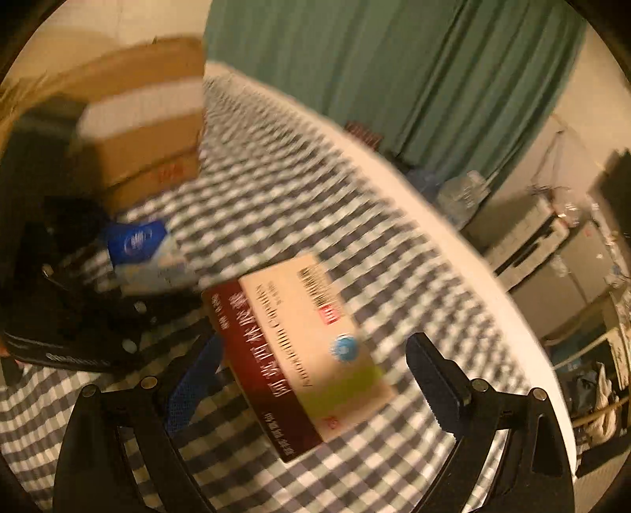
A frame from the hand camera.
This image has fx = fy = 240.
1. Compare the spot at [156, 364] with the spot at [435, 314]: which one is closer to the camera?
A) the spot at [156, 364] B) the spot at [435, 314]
A
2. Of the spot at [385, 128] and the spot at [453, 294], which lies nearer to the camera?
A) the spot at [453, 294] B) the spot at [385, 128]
A
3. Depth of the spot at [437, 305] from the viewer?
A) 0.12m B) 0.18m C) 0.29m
B
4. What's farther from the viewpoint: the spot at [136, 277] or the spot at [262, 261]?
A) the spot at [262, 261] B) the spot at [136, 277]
A
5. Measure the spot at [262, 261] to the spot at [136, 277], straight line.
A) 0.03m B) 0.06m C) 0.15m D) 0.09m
D
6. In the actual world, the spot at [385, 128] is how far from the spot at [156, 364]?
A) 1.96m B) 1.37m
A
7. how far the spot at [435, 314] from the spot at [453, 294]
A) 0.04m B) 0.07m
A
